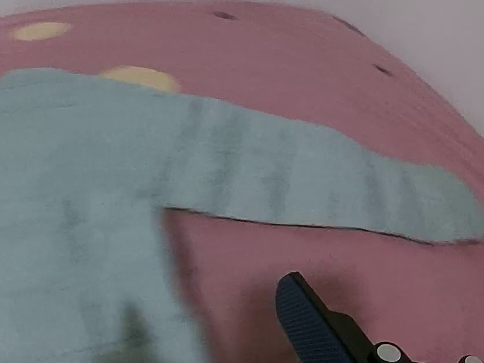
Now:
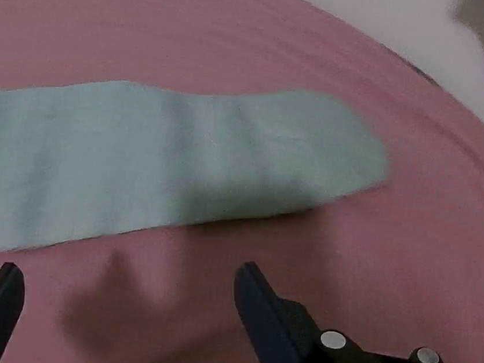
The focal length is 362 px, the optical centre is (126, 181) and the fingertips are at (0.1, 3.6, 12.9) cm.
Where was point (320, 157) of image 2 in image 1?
[450, 214]
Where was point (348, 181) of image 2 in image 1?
[464, 234]
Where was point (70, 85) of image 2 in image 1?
[293, 120]
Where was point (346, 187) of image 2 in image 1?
[461, 238]
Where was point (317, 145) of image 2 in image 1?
[449, 207]
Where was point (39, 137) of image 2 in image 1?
[276, 150]
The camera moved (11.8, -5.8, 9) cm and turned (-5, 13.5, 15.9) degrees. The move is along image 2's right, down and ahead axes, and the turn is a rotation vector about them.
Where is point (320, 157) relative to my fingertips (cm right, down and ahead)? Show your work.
In image 1: (450, 214)
Lens distortion: too large to triangulate
Estimated depth ≈ 24.7 cm
Right of the camera ≈ 14.8 cm
Down from the camera ≈ -1.9 cm
From the fingertips = (right, down, depth) - fingertips = (14.8, -1.9, 24.7) - (0.1, 3.6, 12.9) = (14.7, -5.5, 11.8) cm
If I closed now, would that point be between the fingertips? no
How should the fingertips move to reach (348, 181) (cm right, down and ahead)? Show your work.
In image 1: (464, 234)
Lens distortion: too large to triangulate
Estimated depth ≈ 23.3 cm
Right of the camera ≈ 16.6 cm
Down from the camera ≈ 0.0 cm
From the fingertips = (right, down, depth) - fingertips = (16.6, 0.0, 23.3) - (0.1, 3.6, 12.9) = (16.5, -3.6, 10.4) cm
If I closed now, would that point be between the fingertips? no
